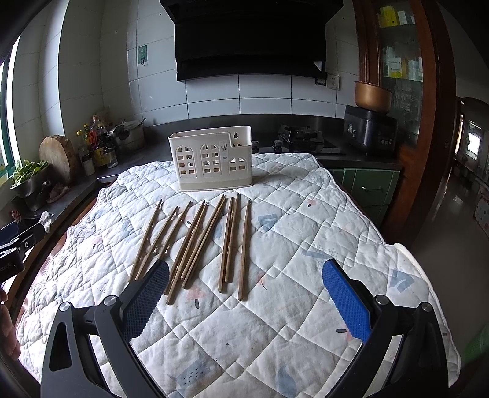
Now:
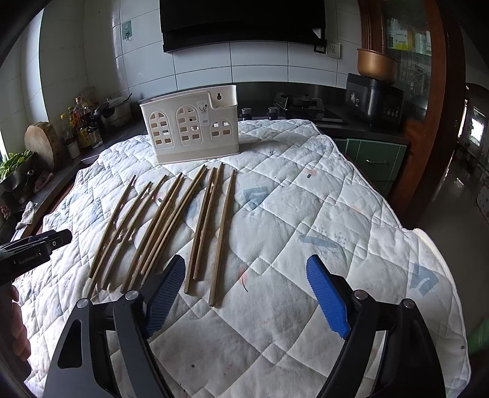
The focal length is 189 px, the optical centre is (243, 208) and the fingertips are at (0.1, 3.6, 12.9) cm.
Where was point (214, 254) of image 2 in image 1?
[239, 264]
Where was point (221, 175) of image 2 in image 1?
[238, 204]
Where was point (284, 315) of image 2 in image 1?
[293, 305]
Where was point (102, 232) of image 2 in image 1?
[137, 246]
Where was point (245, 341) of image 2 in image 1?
[266, 324]
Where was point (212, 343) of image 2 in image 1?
[241, 326]
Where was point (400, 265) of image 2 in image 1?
[381, 270]
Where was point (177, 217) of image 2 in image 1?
[207, 237]
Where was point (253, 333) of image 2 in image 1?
[271, 318]
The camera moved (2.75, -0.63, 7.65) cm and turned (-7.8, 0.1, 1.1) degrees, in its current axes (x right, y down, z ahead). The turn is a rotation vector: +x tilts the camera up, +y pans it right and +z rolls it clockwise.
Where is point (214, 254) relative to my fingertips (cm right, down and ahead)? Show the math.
Match in image 1: (239, 264)
Lens distortion: small
Corrected for the turn = (239, 264) rotated by (7.8, -0.1, -1.1) degrees = (240, 237)
Shift in x = 240 - 214 = 26 px
Pixels from centre = 240 - 243 = -3 px
Depth = (focal length × move right - pixels from centre × move ahead) / shift = (189 × 2.75 - (-3) × 7.65) / 26 = (519.75 - (-22.95)) / 26 = 542.7 / 26 = 20.9 cm
Right of the camera ≈ -3.3 cm
Down from the camera ≈ 5.3 cm
Offset = (right, down, depth) - fingertips = (-3.3, 5.3, 20.9) - (0.1, 3.6, 12.9) = (-3.4, 1.7, 8.0) cm
Would closing now pinch that exact spot? no
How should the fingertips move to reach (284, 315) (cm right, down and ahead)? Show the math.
Match in image 1: (293, 305)
Lens distortion: large, but it has little effect on this depth
Corrected for the turn = (293, 305) rotated by (7.8, -0.1, -1.1) degrees = (291, 274)
Shift in y = 274 - 315 = -41 px
Pixels from centre = 274 - 208 = 66 px
Depth = (focal length × move down - pixels from centre × move ahead) / shift = (189 × (-0.63) - 66 × 7.65) / (-41) = (-119.07 - 504.9) / (-41) = -623.97 / (-41) = 15.2 cm
Right of the camera ≈ 3.7 cm
Down from the camera ≈ 9.9 cm
Offset = (right, down, depth) - fingertips = (3.7, 9.9, 15.2) - (0.1, 3.6, 12.9) = (3.6, 6.3, 2.3) cm
Would closing now pinch that exact spot? no
